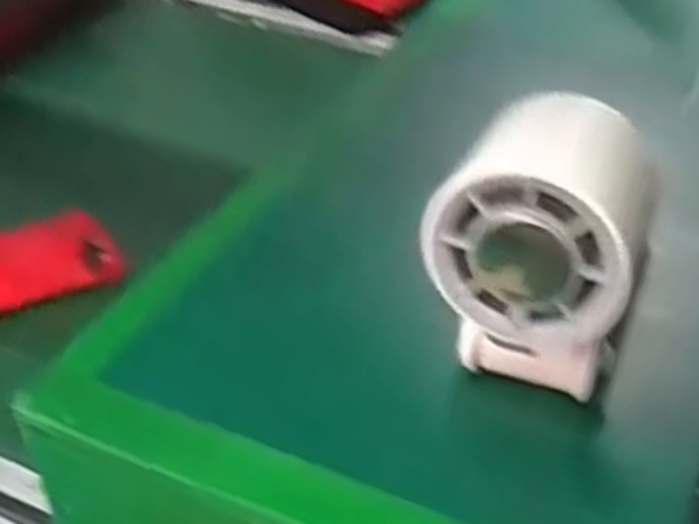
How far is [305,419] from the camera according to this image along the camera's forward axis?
0.429 metres

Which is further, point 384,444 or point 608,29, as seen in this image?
point 608,29

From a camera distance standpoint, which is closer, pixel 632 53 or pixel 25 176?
pixel 632 53

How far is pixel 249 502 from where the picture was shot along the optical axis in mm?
340

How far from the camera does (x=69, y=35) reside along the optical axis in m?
0.847

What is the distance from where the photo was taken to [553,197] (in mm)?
313

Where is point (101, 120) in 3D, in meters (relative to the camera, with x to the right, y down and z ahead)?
(-0.210, -0.120, 0.955)

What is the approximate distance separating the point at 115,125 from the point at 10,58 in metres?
0.181

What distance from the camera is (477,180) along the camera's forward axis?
1.053 ft

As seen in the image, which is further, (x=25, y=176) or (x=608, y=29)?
(x=25, y=176)

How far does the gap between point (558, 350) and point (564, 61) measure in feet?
0.880

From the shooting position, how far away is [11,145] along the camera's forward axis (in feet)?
3.277

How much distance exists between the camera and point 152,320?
1.374 feet

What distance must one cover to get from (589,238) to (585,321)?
0.026 metres

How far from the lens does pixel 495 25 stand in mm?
590

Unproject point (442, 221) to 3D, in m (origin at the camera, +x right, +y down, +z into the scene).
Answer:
(0.028, -0.012, 0.329)

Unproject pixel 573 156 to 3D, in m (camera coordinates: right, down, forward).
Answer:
(0.068, -0.032, 0.333)

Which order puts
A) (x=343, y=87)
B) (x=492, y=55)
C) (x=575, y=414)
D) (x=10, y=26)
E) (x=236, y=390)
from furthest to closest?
1. (x=10, y=26)
2. (x=492, y=55)
3. (x=343, y=87)
4. (x=236, y=390)
5. (x=575, y=414)

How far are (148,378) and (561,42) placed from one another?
308mm

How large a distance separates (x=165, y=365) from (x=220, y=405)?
25 mm

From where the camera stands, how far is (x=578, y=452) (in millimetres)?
378

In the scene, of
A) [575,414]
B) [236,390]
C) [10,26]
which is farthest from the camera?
[10,26]

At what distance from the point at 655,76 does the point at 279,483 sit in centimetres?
34.7
